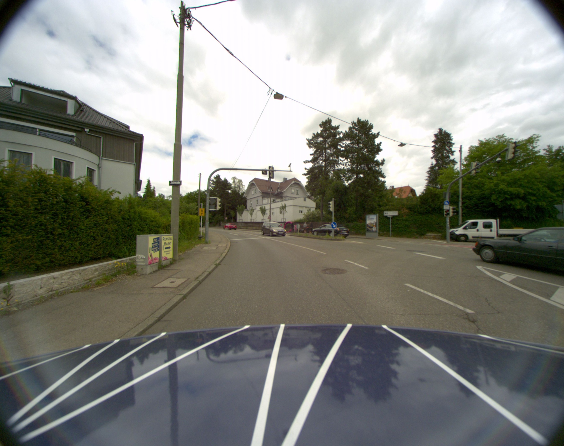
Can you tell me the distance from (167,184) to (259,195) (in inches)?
1970

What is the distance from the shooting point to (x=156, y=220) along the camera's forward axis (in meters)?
8.77

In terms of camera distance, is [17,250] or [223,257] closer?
[17,250]

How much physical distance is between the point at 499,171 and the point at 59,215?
3202cm

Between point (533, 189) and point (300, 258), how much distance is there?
923 inches

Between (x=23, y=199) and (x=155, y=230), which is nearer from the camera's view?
(x=23, y=199)

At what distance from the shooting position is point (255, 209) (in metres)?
50.3

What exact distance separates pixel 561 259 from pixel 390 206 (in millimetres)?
20805

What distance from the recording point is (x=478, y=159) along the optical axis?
22885 millimetres

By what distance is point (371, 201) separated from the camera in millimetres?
25554

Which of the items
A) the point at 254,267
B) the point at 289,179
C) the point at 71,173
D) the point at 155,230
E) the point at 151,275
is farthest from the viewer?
the point at 289,179

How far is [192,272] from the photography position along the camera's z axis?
6.72 m

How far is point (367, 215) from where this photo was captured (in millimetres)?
26766

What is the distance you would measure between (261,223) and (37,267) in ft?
130

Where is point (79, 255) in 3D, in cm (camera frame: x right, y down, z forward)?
(-514, 78, 500)

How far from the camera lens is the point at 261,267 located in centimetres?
762

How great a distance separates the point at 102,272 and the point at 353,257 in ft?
29.0

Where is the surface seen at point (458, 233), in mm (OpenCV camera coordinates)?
(16760, 757, 18911)

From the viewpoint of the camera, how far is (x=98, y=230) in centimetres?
557

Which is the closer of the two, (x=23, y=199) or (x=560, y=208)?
(x=23, y=199)

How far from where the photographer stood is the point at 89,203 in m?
5.33

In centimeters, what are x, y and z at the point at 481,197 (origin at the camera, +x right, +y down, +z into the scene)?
(1985, -273, 1983)

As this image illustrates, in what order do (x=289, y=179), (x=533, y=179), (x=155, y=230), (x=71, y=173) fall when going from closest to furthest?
(x=155, y=230), (x=71, y=173), (x=533, y=179), (x=289, y=179)
